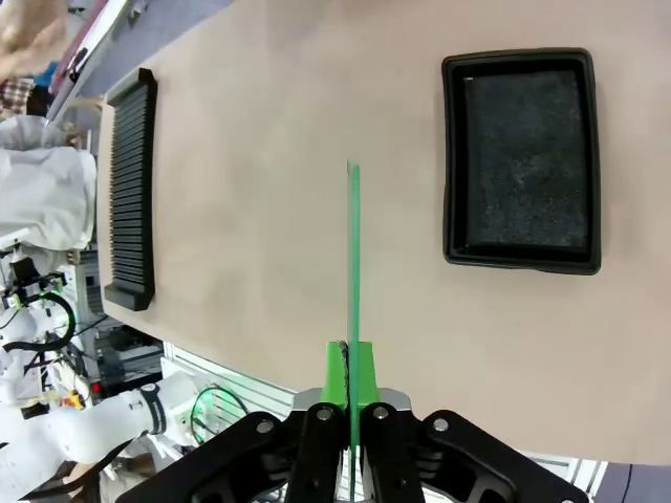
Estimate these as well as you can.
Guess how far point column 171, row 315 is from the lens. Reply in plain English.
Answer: Roughly 25.8 inches from the viewpoint.
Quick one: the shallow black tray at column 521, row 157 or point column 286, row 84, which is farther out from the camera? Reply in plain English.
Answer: Point column 286, row 84 is more distant.
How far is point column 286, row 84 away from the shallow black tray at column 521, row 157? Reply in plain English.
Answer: I get 12.2 inches.
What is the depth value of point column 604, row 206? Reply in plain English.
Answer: Roughly 10.6 inches.
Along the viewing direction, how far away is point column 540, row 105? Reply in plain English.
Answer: Looks like 11.0 inches.
